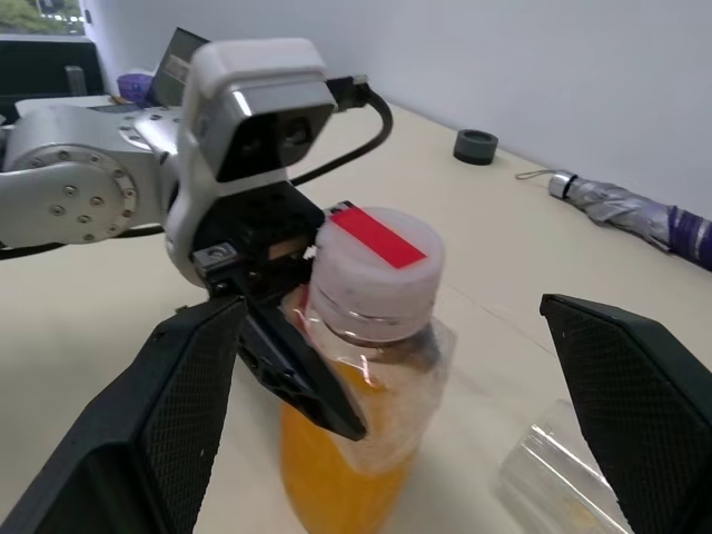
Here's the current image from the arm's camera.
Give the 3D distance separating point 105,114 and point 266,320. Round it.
0.15 m
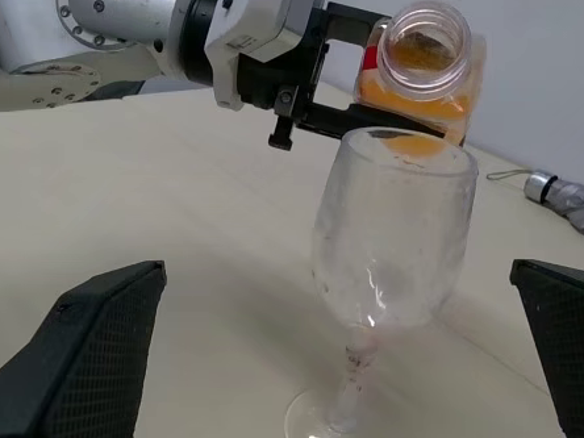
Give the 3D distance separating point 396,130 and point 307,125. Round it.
0.05 m
